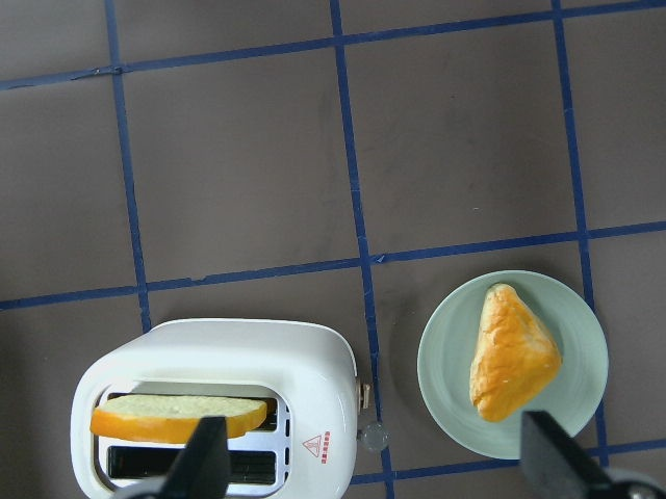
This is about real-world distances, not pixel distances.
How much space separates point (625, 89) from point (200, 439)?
56.6 cm

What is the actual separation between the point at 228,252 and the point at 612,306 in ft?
1.39

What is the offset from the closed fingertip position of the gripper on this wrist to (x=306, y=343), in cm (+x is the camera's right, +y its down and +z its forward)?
(-4.0, 2.6, 26.6)

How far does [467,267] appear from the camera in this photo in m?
0.53

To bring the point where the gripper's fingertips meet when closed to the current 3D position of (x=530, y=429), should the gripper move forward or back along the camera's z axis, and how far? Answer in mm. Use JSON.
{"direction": "back", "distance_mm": 22}

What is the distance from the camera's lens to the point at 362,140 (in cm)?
52.2

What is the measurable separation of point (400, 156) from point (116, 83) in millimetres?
320

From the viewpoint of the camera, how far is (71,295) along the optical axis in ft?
1.75

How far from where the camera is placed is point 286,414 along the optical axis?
0.37 metres

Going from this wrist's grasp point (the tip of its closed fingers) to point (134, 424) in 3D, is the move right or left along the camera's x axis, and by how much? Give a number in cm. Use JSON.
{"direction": "left", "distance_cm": 13.7}

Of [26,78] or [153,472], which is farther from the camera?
[26,78]

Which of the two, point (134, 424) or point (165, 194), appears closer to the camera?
point (134, 424)

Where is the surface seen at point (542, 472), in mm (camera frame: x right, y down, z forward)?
(55, 62, 130)

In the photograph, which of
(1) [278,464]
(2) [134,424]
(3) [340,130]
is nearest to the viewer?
(2) [134,424]

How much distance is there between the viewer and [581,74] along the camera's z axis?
1.697 ft

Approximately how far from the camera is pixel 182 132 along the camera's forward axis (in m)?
0.52

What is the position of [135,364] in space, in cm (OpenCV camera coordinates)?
(-15.9, 9.2, 37.5)

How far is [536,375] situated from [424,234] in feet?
0.60

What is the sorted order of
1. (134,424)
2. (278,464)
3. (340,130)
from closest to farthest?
(134,424) → (278,464) → (340,130)

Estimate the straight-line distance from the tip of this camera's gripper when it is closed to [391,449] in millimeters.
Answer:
409

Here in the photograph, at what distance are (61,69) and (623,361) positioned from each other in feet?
2.28

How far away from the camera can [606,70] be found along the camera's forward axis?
1.696 ft

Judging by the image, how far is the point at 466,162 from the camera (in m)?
0.52

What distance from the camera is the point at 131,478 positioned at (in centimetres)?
37.7

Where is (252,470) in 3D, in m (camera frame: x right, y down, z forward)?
(-0.071, 0.183, 0.391)

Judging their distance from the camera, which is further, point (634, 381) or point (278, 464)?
point (634, 381)

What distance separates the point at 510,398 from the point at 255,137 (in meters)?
0.38
